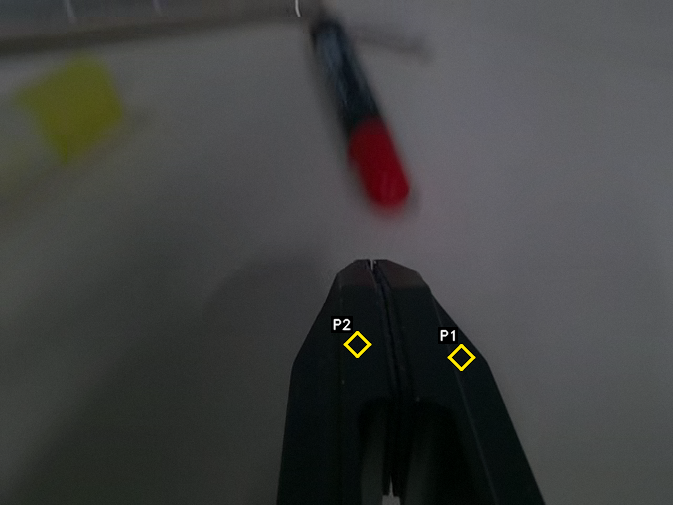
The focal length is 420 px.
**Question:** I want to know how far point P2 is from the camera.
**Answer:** 6.4 centimetres

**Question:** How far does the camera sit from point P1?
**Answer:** 6.3 centimetres

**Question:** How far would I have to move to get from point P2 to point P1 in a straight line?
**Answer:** 1.6 centimetres

